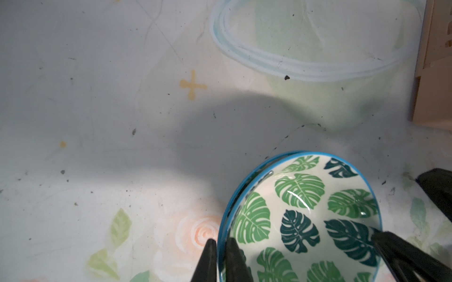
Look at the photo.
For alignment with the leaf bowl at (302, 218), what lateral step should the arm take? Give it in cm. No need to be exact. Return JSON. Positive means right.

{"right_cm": 7}

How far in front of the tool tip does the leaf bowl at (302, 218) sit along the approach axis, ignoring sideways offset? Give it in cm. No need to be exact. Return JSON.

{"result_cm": 4}

